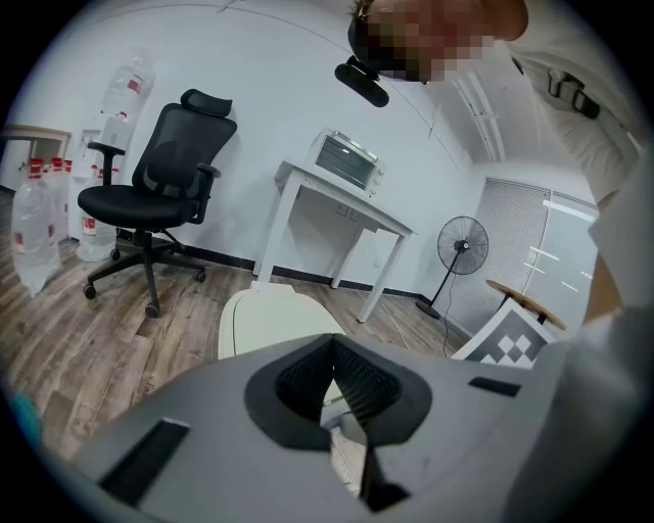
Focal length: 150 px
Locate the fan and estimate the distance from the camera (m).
(462, 246), 1.66 m
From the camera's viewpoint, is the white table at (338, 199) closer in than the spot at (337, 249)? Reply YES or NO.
YES.
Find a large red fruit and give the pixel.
Not in this picture.
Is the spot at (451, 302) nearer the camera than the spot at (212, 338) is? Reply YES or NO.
NO.
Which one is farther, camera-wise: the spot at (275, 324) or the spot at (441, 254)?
spot at (441, 254)
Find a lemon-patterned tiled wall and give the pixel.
Not in view.
